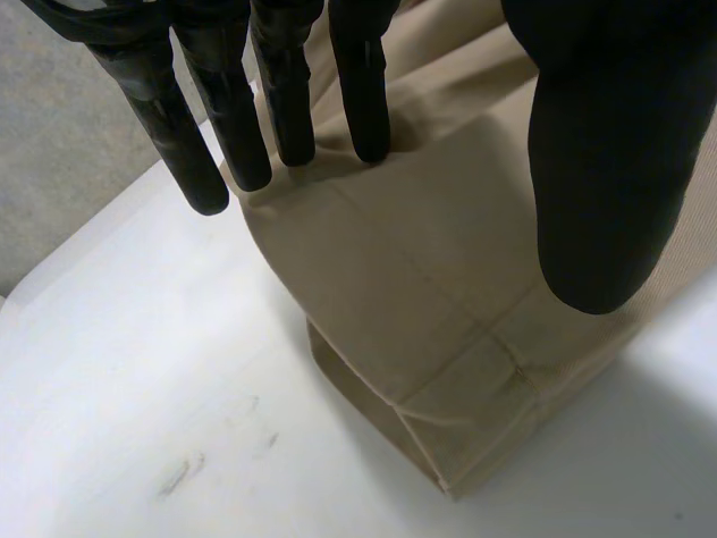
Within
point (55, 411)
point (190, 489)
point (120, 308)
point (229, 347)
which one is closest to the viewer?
point (190, 489)

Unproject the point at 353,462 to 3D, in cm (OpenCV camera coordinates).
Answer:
(-0.2, 6.7, 15.4)

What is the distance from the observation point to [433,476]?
13.8 centimetres

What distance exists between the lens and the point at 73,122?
0.599 m

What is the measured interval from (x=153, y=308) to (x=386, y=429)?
0.227 meters

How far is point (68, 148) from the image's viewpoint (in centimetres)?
61.0

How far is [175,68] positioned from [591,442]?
67.7 cm

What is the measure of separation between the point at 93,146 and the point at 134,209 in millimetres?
158

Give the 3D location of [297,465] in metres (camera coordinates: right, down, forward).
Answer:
(-0.023, 0.073, 0.165)

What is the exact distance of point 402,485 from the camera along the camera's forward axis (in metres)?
0.141

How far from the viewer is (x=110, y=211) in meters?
0.618

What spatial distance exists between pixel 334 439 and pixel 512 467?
0.212 feet

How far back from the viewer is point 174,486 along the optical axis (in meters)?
0.190

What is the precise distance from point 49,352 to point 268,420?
0.958 ft

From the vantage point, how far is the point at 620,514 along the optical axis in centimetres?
11.1

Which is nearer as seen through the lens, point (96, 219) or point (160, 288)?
point (160, 288)

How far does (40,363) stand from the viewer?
14.50 inches

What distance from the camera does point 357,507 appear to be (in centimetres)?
14.3

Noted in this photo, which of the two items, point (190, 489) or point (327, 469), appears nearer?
point (327, 469)

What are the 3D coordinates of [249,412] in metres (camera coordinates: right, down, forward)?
(-0.048, 0.063, 0.196)

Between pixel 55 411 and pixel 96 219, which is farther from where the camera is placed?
pixel 96 219

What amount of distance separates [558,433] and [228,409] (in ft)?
0.462

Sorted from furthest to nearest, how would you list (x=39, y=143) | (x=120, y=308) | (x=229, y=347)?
(x=39, y=143)
(x=120, y=308)
(x=229, y=347)
